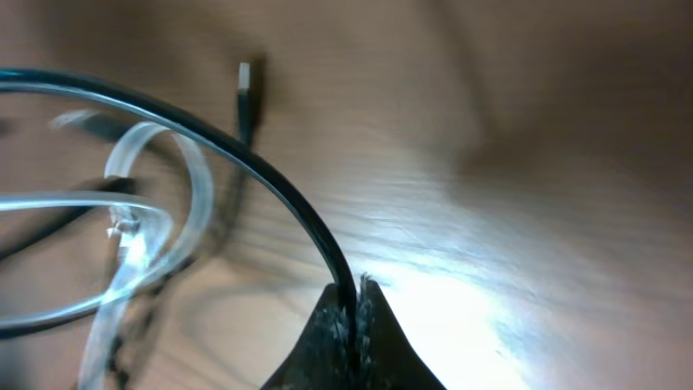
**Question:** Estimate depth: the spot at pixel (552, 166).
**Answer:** 13.0 centimeters

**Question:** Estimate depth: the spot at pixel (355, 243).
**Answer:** 16.8 centimeters

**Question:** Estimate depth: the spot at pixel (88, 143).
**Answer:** 25.1 centimeters

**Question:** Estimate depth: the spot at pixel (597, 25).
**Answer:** 12.0 centimeters

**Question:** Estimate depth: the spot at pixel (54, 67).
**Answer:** 26.0 centimeters

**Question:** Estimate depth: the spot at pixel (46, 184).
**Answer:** 28.2 centimeters

